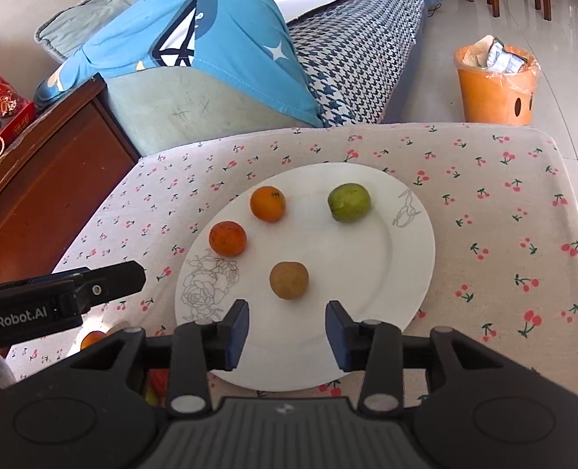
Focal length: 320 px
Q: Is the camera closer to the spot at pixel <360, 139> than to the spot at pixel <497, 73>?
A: yes
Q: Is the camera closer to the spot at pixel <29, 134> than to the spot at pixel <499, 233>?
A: no
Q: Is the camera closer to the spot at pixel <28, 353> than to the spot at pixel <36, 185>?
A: yes
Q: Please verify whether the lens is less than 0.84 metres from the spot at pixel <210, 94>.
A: yes
